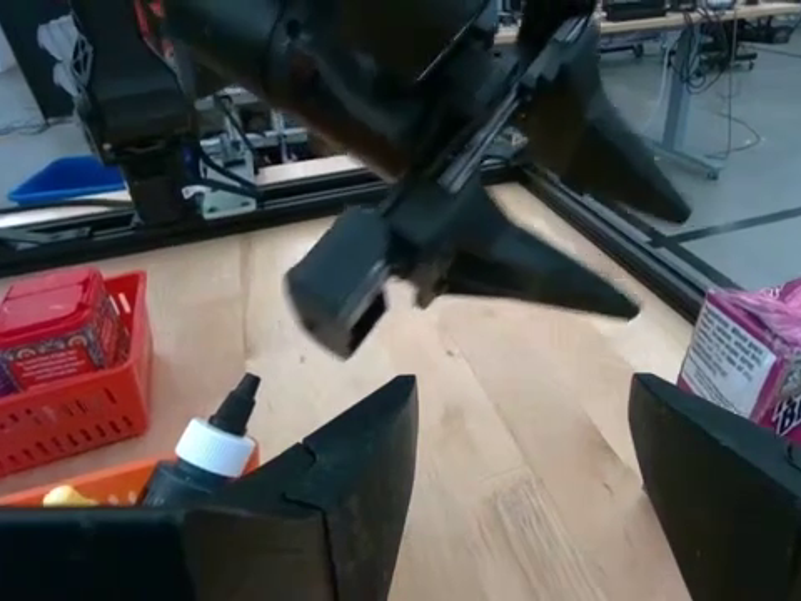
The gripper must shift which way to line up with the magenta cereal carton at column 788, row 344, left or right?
Going by the photo, right.
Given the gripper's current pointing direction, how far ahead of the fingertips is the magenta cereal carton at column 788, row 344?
I'd say 6.3 cm.
